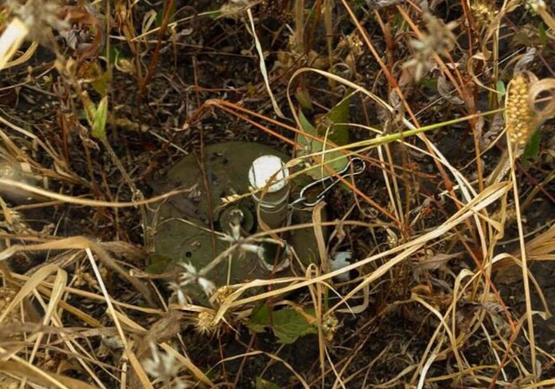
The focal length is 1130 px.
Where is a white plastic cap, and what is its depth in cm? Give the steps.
Pixel: (268, 172)
Edges: (249, 171), (288, 175)
Span in pixels = sqrt((288 - 249)**2 + (175 - 171)**2) = 39 px
Real span ~ 3.0 cm
Distance = focal length * real span / span in pixels = 1130 * 3.0 / 39 = 86.9 cm
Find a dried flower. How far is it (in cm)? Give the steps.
Pixel: (431, 44)
Edges: (414, 78), (443, 23)
Span in pixels = sqrt((443 - 414)**2 + (78 - 23)**2) = 62 px
Real span ~ 3.5 cm
Distance = focal length * real span / span in pixels = 1130 * 3.5 / 62 = 63.8 cm
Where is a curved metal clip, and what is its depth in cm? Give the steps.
Pixel: (345, 172)
Edges: (292, 205), (363, 160)
Span in pixels = sqrt((363 - 292)**2 + (205 - 160)**2) = 84 px
Real span ~ 7.1 cm
Distance = focal length * real span / span in pixels = 1130 * 7.1 / 84 = 95.5 cm
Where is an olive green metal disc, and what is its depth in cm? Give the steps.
Pixel: (209, 217)
Edges: (204, 301), (215, 145)
Span in pixels = sqrt((215 - 204)**2 + (301 - 145)**2) = 156 px
Real span ~ 13.2 cm
Distance = focal length * real span / span in pixels = 1130 * 13.2 / 156 = 95.6 cm
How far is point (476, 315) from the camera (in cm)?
84.6
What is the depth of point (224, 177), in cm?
97.1
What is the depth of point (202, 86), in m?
1.020
